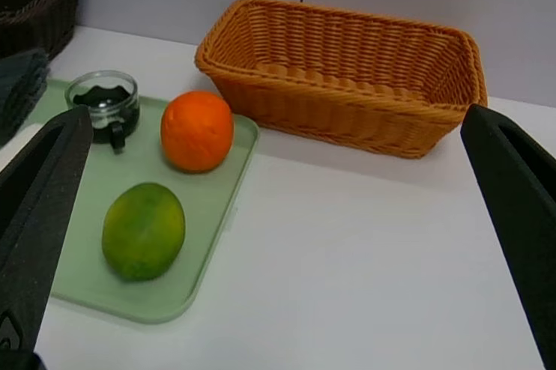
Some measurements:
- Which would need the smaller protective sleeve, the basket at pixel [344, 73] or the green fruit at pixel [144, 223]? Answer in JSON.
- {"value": "the green fruit"}
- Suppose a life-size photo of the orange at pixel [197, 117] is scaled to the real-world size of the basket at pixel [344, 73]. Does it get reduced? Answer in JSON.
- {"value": "no"}
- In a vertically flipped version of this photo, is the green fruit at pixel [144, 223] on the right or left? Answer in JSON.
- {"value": "left"}
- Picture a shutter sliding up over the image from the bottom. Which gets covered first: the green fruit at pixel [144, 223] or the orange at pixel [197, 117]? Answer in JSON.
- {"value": "the green fruit"}
